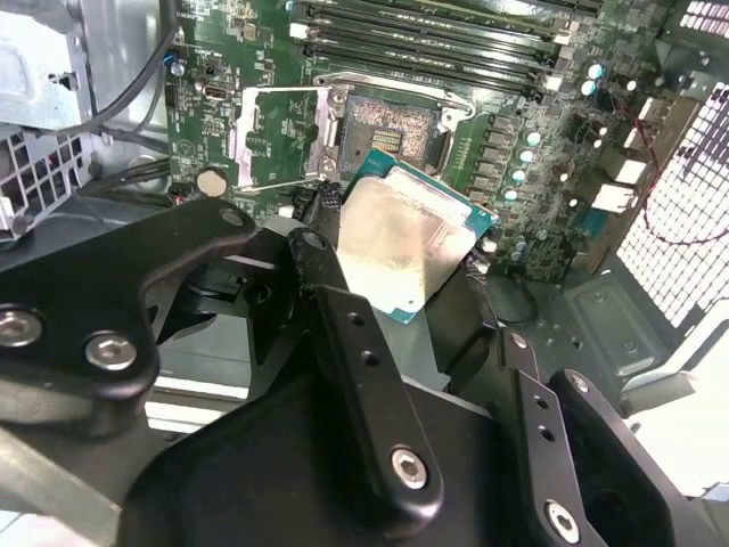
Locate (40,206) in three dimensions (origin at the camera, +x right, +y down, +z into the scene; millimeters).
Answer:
(-199, -40, 276)

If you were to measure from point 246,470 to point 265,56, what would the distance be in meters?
0.27

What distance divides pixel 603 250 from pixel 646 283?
0.153 feet

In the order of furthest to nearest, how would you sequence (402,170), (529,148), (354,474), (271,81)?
(529,148) > (271,81) > (402,170) > (354,474)

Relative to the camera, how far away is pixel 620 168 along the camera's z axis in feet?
0.91

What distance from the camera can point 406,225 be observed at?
13.8 centimetres

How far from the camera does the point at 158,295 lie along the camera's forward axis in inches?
3.19

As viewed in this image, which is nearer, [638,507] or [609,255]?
[638,507]

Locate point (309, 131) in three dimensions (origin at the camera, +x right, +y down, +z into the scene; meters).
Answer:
(-0.035, -0.091, 0.295)

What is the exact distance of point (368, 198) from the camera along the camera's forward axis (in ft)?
0.44

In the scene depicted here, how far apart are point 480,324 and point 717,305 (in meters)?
0.15

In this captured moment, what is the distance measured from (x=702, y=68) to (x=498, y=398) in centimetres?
25.7

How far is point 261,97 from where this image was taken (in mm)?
283

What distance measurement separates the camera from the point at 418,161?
302 mm

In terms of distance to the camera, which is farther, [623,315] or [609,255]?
[609,255]

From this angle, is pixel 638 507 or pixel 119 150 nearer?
pixel 638 507

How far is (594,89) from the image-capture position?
269mm

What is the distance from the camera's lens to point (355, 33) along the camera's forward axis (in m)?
0.26

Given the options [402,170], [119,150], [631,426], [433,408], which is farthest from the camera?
[119,150]

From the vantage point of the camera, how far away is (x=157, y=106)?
0.30 meters

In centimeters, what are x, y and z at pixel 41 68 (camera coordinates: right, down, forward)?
(-14.3, -9.0, 19.9)

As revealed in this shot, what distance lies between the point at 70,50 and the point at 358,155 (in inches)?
6.47

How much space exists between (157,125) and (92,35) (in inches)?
2.43
